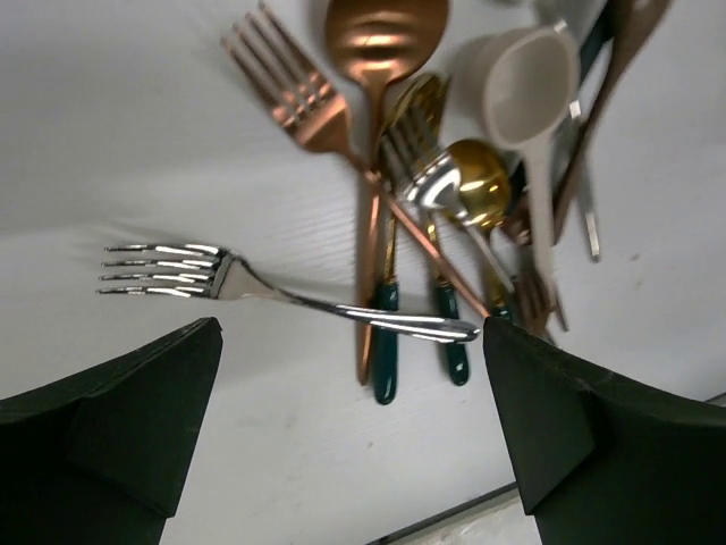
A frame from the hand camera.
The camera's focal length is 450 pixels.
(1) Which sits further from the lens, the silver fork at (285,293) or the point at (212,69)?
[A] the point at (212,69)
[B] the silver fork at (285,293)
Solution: B
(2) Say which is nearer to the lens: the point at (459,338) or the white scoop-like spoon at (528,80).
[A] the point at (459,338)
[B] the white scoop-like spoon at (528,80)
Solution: B
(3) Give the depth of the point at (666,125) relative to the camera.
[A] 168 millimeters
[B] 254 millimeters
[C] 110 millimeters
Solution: B
